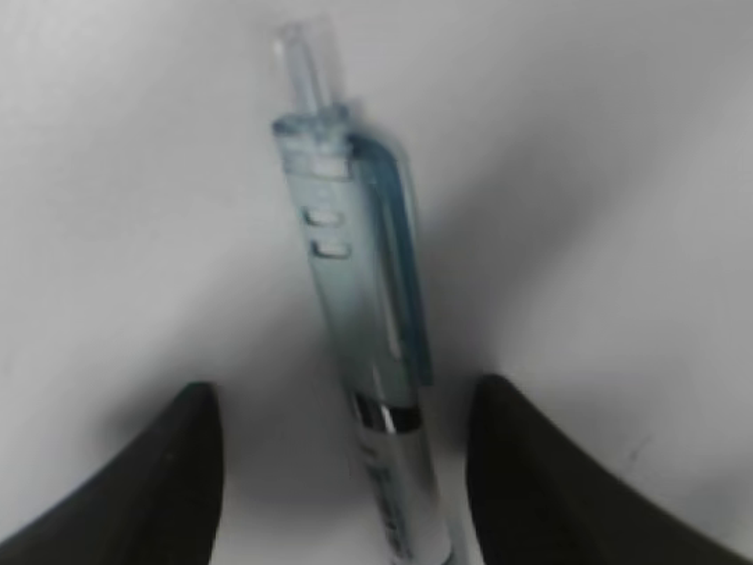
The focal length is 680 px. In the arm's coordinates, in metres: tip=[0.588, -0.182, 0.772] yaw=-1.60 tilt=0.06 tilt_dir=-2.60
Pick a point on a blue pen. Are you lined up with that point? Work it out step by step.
Blue pen: pixel (359, 304)
Where the gripper would land: (347, 435)
Offset right in the picture: about 0.001 m
Offset up in the picture: about 0.031 m
Picture right, in the arm's axes = (cos(yaw), sin(yaw)) = (cos(-1.60), sin(-1.60)) = (-0.029, -1.000)
Picture up, in the arm's axes = (-sin(yaw), cos(yaw)) = (1.000, -0.029)
Move = offset right * picture right + offset up * picture up = 0.001 * (-0.029, -1.000) + 0.031 * (1.000, -0.029) = (0.031, -0.002) m
New position = tip + move = (0.588, -0.182) + (0.031, -0.002) = (0.619, -0.184) m
Distance to move = sqrt(0.031^2 + (-0.002)^2) = 0.031 m
Lined up (within 0.02 m)? 0.031 >= 0.02, so no
